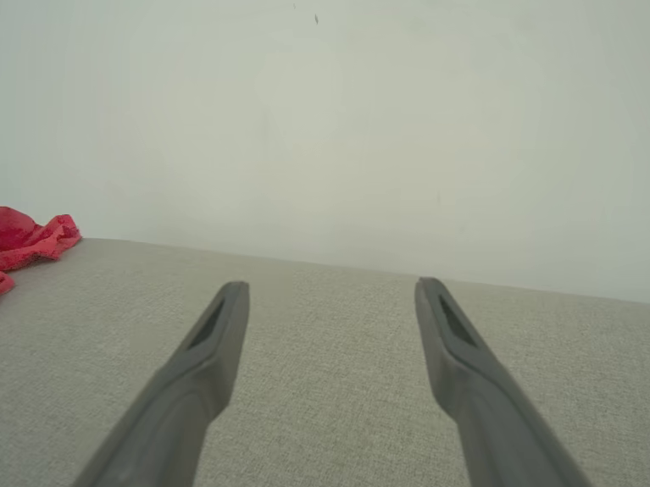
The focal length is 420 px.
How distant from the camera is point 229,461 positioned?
205 millimetres

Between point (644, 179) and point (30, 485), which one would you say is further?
point (644, 179)

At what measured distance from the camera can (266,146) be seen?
0.593 metres

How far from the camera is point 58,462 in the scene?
0.216 m

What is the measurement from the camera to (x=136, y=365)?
0.283 meters

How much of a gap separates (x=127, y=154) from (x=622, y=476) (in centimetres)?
74.3

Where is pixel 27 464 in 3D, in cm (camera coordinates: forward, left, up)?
(21.6, 16.1, -11.9)

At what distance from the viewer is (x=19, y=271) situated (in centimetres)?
47.5

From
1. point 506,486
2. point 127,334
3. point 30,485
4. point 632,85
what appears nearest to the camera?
point 506,486

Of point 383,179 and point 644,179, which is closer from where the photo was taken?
point 644,179

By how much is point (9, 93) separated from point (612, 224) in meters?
0.967

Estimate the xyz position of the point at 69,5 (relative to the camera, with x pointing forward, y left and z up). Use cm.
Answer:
(65.0, 37.9, 35.3)

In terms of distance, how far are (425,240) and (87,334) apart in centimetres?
39.5

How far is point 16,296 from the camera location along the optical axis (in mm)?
405

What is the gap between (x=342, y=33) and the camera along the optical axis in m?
0.505

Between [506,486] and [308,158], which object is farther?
[308,158]

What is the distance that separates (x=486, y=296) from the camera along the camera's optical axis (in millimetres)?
348

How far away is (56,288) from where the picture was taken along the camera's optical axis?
415 millimetres

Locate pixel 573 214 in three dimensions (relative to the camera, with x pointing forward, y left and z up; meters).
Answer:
(0.463, -0.285, 0.034)

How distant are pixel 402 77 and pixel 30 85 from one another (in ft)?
2.118

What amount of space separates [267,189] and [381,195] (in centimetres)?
17.3

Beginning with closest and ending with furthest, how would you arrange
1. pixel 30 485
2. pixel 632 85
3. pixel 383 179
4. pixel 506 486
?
pixel 506 486, pixel 30 485, pixel 632 85, pixel 383 179

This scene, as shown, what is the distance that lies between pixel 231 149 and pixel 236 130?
1.10 inches
